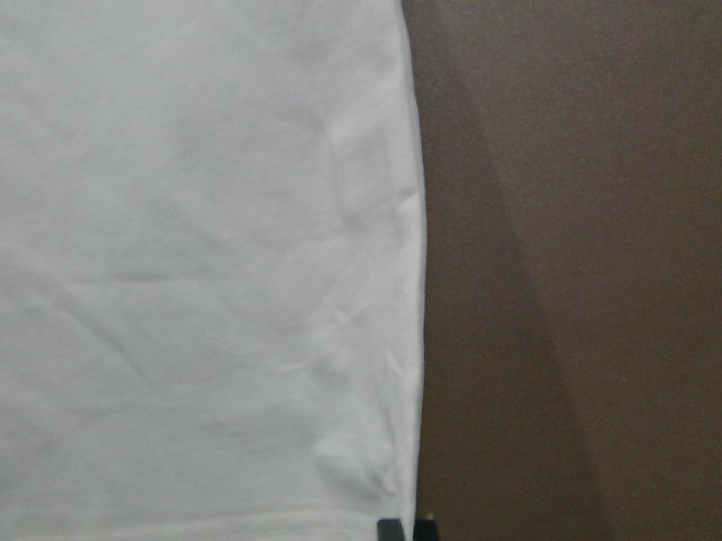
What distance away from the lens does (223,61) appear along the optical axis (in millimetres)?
199

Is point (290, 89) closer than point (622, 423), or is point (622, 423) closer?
point (622, 423)

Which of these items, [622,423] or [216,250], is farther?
[216,250]

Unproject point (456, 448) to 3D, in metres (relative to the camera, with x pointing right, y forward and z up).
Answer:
(0.033, 0.182, -0.063)

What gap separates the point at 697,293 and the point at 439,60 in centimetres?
11.9

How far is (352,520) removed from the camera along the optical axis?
0.186m

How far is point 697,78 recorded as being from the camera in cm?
17.5

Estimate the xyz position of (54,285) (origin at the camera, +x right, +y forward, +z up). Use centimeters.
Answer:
(-12.2, 20.6, -0.7)

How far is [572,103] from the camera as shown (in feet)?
0.594

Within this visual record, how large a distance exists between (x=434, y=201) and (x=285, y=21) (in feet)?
0.291

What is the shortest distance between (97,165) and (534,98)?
0.548 ft

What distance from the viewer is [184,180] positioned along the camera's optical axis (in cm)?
20.0

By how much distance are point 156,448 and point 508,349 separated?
0.448 ft

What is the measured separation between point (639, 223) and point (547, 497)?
0.098 metres

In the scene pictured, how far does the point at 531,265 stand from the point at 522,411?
5.1 cm

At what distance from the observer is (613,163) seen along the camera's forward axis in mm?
178

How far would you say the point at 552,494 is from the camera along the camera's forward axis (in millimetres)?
177

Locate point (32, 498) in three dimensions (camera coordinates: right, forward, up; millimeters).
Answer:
(-130, 204, -91)

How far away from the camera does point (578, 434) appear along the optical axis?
0.579 ft

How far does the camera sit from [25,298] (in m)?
0.208
